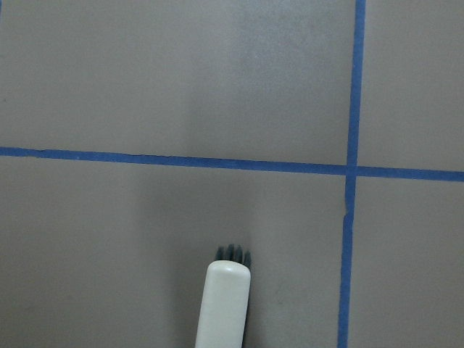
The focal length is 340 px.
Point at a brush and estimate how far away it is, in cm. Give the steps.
Location: (226, 290)
Endpoints: (203, 294), (247, 301)
Apparent size = √((247 - 203)² + (301 - 294)²) = 45 px
Actual size ≈ 3.8 cm
Distance = focal length × actual size / apparent size = 340 × 3.8 / 45 = 28.7 cm
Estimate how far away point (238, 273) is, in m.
0.290
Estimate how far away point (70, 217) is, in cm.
36.4
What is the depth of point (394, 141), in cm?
33.3
